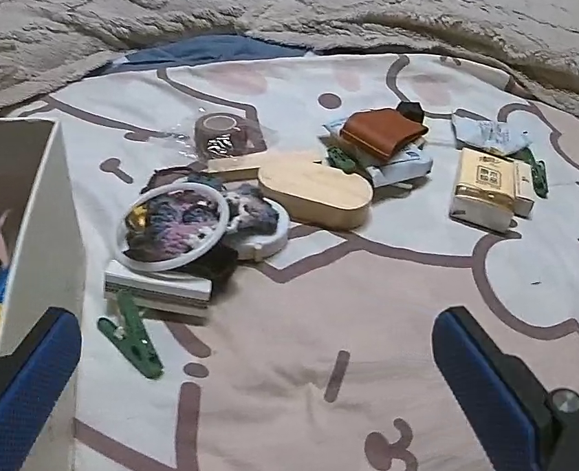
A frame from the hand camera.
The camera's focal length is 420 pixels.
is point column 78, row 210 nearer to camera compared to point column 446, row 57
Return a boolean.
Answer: True
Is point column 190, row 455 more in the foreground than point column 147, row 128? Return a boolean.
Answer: True
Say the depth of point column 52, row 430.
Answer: ~6.2 inches
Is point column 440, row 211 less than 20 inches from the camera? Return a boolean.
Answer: True
